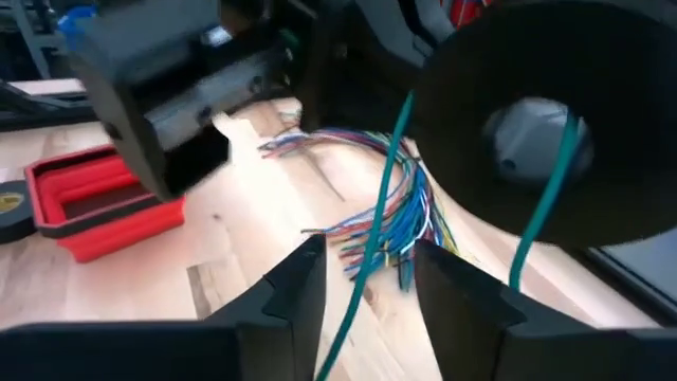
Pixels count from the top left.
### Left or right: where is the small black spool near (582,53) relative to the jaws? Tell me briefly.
From what I can see, right.

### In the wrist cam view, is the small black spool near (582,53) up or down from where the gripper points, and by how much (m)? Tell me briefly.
Shift 0.058 m up to line up.

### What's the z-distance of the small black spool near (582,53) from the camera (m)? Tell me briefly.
I'd say 0.064 m.

